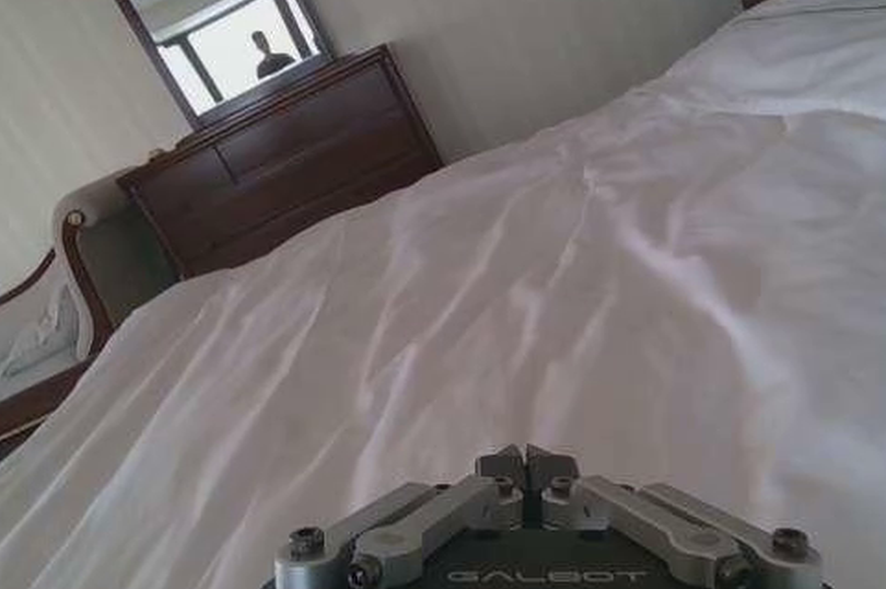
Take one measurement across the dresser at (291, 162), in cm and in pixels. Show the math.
Actual size: about 113.5 cm
Opposite edges: (155, 231), (412, 103)
Apparent size = sqrt((412 - 155)^2 + (231 - 103)^2) = 287 px
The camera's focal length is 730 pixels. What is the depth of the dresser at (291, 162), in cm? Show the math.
Depth = focal length * actual size / apparent size = 730 * 113.5 / 287 = 288.7 cm
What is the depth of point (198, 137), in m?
2.78
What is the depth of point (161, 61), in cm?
302.8
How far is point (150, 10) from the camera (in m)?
2.97
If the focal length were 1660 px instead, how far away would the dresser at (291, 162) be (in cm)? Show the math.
Depth = focal length * actual size / apparent size = 1660 * 113.5 / 287 = 656.5 cm
